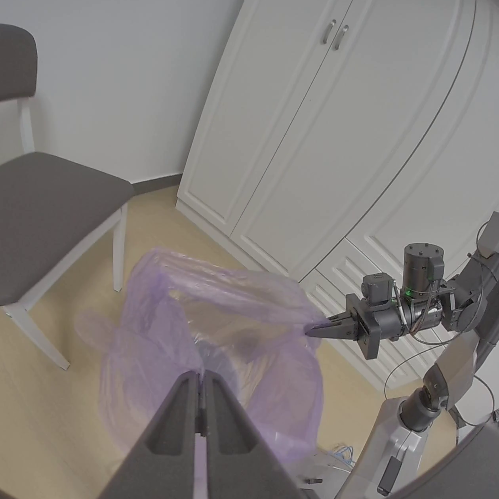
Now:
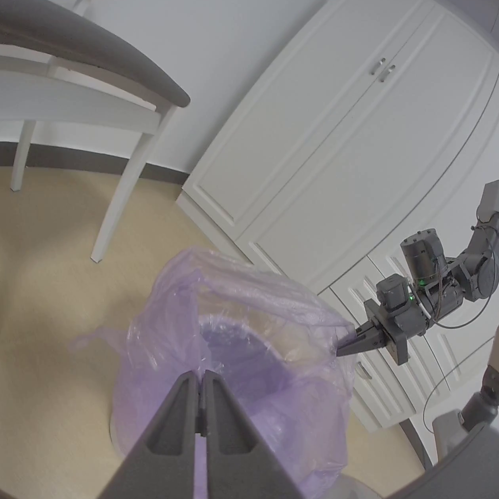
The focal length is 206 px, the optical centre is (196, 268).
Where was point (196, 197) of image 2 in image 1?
[189, 202]
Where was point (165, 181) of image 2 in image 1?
[161, 188]
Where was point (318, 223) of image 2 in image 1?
[295, 213]
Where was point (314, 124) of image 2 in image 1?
[275, 116]
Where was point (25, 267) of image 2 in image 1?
[72, 309]
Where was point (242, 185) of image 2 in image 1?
[224, 186]
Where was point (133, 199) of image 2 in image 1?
[136, 221]
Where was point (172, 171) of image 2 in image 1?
[166, 178]
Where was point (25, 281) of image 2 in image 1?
[75, 319]
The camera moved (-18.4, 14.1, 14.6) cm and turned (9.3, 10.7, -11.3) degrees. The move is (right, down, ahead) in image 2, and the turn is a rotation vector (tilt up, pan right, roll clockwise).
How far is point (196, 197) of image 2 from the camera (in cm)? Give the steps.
Same point in image 1: (189, 202)
Lens distortion: small
Corrected for the turn = (189, 202) rotated by (-9.3, -10.7, 11.3) degrees = (161, 233)
Disparity in y = 233 − 197 = 36 px
Pixels from centre = 233 − 268 = -35 px
Depth = (focal length × move down − pixels from centre × move ahead) / disparity = (206 × 14.1 − (-35) × 14.6) / 36 = (2904.6 − (-511)) / 36 = 3415.6 / 36 = 94.9 cm
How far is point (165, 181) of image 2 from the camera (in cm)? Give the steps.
Same point in image 1: (161, 188)
Lens distortion: too large to triangulate
Estimated depth ≈ 116.9 cm
